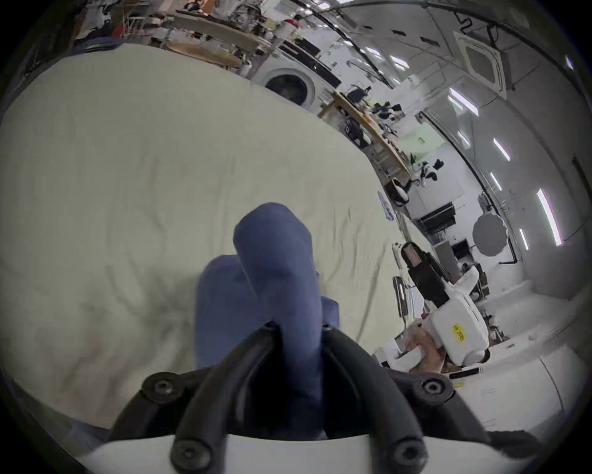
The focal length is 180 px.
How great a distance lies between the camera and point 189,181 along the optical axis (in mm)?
268

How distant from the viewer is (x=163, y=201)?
0.741ft

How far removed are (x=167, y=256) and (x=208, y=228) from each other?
3.18 inches

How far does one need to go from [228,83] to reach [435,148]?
5.29 m

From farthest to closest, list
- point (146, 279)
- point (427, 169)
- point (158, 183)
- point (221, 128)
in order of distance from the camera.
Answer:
point (427, 169)
point (221, 128)
point (158, 183)
point (146, 279)

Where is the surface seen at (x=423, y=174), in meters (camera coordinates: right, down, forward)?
(2.715, -1.334, 3.042)

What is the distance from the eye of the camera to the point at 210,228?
0.27m

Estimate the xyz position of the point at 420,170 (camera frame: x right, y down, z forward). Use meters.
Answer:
(2.752, -1.463, 3.176)

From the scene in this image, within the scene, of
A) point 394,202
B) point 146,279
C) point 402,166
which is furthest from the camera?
point 394,202

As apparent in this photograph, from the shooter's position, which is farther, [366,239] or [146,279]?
[366,239]

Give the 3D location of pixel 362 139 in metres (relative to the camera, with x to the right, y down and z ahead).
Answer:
(1.629, -2.404, 3.803)

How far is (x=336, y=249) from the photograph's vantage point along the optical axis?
0.46 metres

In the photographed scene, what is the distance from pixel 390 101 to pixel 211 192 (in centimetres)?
726.0

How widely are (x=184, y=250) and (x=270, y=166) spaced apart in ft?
0.96

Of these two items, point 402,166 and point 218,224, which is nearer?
point 218,224

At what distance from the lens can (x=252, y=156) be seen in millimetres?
399

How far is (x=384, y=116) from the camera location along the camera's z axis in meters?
3.31

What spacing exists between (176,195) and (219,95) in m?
0.43

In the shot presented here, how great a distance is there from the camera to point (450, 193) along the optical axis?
3426mm

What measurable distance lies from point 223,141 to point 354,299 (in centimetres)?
50.3

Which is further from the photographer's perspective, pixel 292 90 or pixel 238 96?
pixel 292 90

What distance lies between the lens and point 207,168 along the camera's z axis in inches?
11.90

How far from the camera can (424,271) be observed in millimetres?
231
